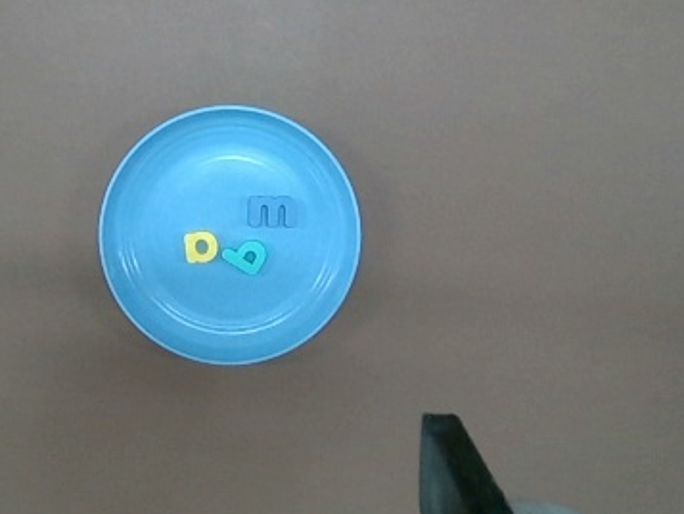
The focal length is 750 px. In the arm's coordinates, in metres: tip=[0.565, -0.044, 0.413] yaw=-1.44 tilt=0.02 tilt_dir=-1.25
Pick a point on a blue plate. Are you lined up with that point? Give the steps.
Blue plate: pixel (230, 213)
Where the gripper would land: (226, 186)
Gap right in the image ≈ 0.003 m
Gap up in the image ≈ -0.022 m
Image right, in the arm's axes = (cos(yaw), sin(yaw)) = (cos(-1.44), sin(-1.44)) = (0.130, -0.991)
Image up, in the arm's axes = (-sin(yaw), cos(yaw)) = (0.991, 0.130)
Move = gap right * image right + gap up * image up = 0.003 * (0.130, -0.991) + (-0.022) * (0.991, 0.130) = (-0.021, -0.006) m
New position = tip + move = (0.565, -0.044) + (-0.021, -0.006) = (0.544, -0.050) m
Distance to move = sqrt((-0.021)^2 + (-0.006)^2) = 0.022 m
Lined up (within 0.02 m)? 0.022 >= 0.02, so no
